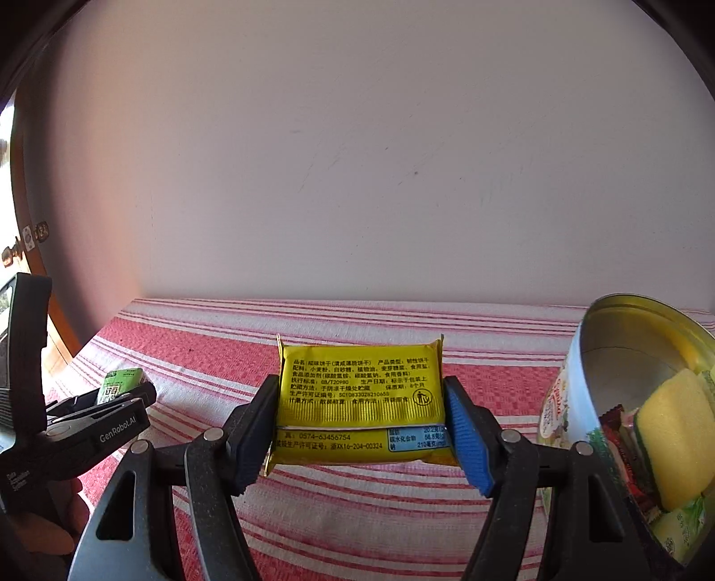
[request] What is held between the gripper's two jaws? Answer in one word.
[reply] Packet
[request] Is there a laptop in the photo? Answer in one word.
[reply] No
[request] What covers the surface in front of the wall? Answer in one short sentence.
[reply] The surface is covered with a red and white striped cloth.
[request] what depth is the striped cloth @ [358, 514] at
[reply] 0.136 m
